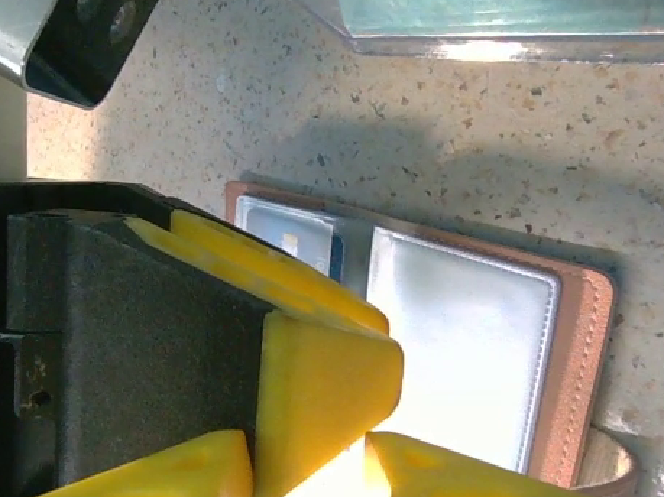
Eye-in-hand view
* **real distance the point at (384, 383) to the point at (644, 406) (m):** 0.070
* **estimated 3D distance, the point at (6, 220) to the blue credit card at pixel (285, 233) (m):** 0.117
* **camera range to the point at (281, 291) (m):** 0.109
* **depth of the point at (384, 383) (m):** 0.111
